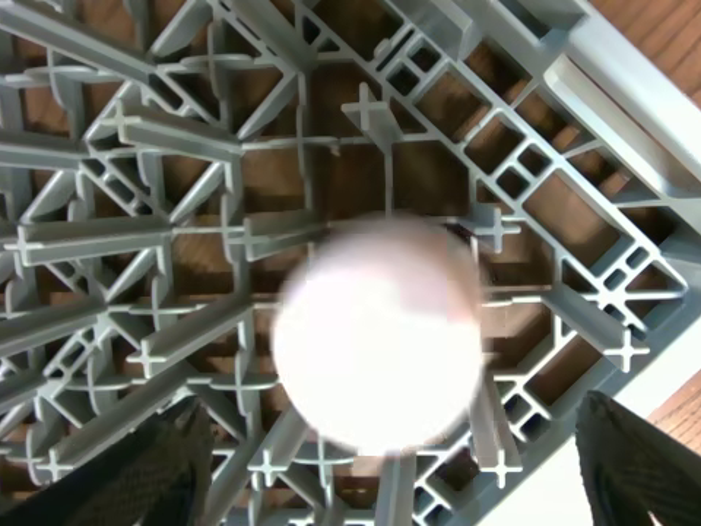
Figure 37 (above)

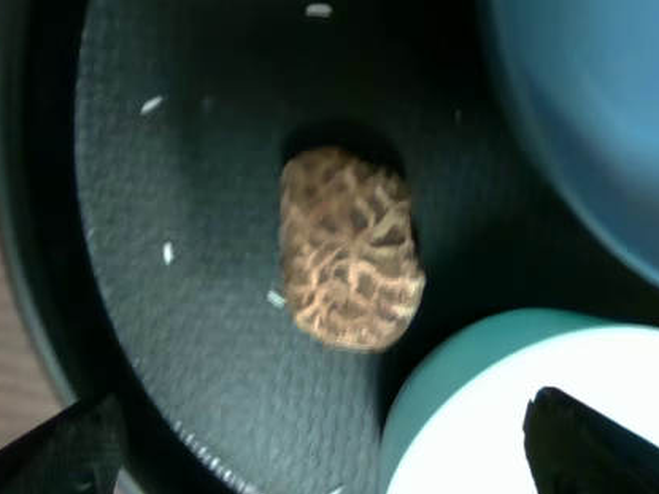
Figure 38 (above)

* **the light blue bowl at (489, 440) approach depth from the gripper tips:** 6.3 centimeters
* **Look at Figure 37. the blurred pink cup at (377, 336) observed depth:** 12.6 centimeters
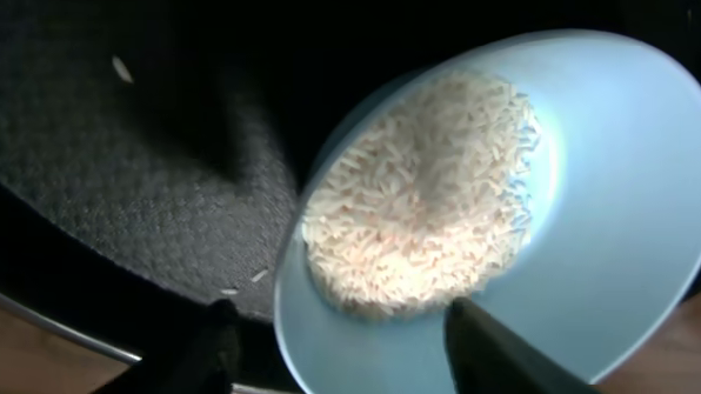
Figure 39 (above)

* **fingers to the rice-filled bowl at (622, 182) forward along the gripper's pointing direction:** 3.5 centimeters
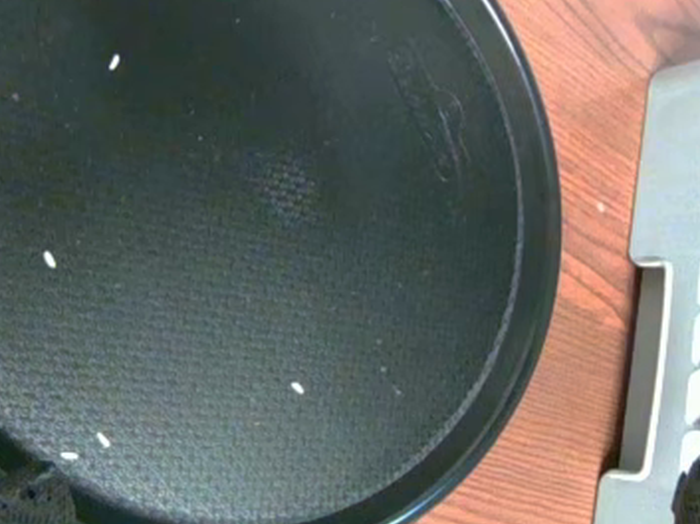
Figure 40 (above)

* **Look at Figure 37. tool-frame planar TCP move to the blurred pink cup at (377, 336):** 0.5 centimeters left, then 0.1 centimeters up
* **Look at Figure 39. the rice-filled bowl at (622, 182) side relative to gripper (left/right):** right
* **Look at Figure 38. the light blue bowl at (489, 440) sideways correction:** 6.0 centimeters right
